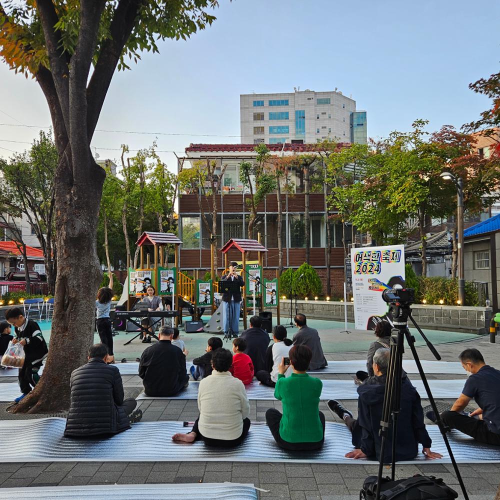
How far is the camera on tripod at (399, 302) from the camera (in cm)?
352.0
